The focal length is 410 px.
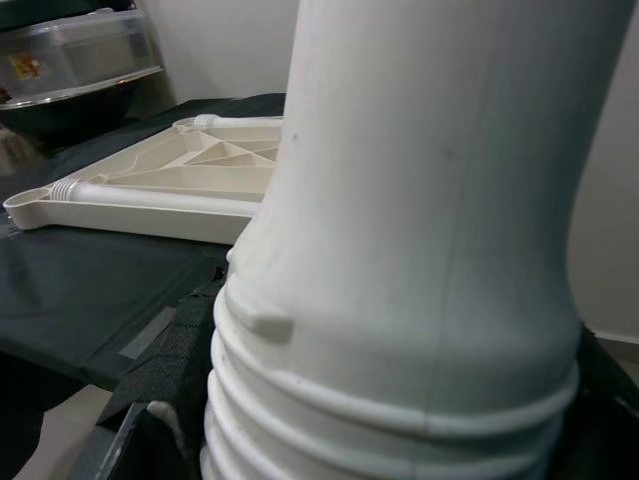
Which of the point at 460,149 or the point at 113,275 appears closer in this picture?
the point at 460,149

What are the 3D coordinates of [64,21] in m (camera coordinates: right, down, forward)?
(-0.592, -0.487, 0.908)

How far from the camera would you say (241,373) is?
0.061 meters

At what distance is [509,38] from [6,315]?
0.469 metres

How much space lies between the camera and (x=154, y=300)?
37.0cm

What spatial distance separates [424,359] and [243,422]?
0.028 meters

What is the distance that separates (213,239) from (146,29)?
0.919m

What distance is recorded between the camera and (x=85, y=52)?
94.4cm

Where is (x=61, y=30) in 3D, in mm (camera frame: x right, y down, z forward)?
(-585, -456, 888)

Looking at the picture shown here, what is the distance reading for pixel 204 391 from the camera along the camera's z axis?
0.068 metres

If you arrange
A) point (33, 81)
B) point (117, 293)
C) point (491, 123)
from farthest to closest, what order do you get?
point (33, 81)
point (117, 293)
point (491, 123)

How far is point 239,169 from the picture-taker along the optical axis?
21.09 inches

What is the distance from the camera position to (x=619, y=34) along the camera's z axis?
6.5 cm

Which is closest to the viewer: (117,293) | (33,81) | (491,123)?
(491,123)

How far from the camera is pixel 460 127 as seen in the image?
0.055m

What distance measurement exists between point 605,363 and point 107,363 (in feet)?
1.091

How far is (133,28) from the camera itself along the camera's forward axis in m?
1.035

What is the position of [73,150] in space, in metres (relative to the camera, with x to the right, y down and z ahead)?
(-0.519, -0.179, 0.824)

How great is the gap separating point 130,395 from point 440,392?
0.151ft

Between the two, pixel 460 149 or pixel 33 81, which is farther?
pixel 33 81

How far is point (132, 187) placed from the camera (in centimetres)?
51.5

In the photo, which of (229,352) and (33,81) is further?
(33,81)

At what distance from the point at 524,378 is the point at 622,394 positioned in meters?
0.019
